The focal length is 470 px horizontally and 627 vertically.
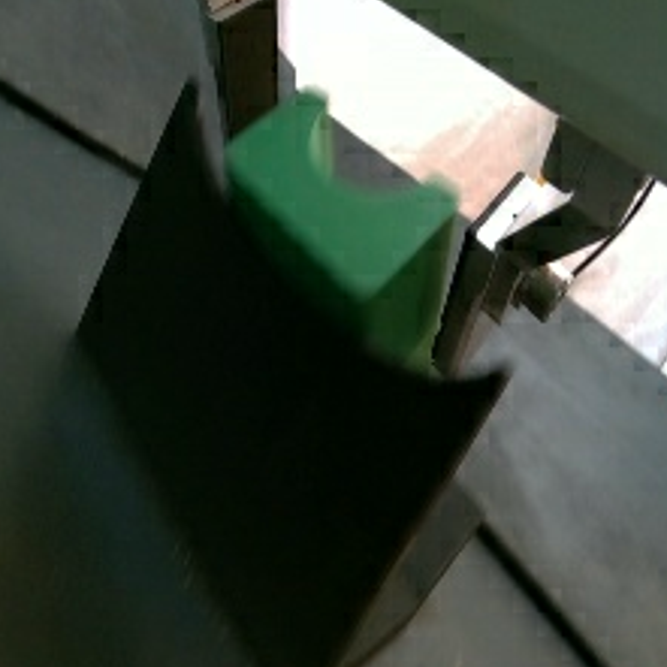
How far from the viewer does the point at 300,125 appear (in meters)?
0.137

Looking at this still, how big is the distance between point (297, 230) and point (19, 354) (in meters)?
0.086

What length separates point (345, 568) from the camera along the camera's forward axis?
0.341 ft

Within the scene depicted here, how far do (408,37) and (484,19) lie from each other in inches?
24.39

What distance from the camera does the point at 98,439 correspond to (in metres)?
0.129

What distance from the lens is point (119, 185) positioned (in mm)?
331

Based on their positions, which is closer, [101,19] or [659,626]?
[659,626]

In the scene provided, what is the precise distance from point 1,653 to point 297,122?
11.5 centimetres

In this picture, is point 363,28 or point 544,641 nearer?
point 544,641

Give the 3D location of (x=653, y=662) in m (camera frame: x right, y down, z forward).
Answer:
(0.176, 0.136, 0.269)

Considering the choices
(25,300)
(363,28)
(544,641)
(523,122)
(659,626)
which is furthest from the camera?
(363,28)

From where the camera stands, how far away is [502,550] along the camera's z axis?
29.7 cm

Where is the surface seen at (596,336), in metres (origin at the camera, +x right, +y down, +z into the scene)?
(0.216, 0.002, 0.398)

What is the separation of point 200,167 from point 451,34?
0.284 feet

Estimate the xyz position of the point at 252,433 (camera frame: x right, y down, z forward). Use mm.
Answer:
(-21, 19, 120)

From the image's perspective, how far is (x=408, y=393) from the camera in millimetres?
102

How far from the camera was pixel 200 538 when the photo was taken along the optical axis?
0.403ft

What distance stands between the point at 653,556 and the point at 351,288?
0.967ft

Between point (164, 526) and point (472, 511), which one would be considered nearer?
point (164, 526)

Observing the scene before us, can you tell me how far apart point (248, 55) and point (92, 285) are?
0.344 feet

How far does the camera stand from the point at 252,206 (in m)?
0.125

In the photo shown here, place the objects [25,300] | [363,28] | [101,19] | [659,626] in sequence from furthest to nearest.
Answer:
[363,28], [101,19], [659,626], [25,300]

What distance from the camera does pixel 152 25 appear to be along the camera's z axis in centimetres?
39.5
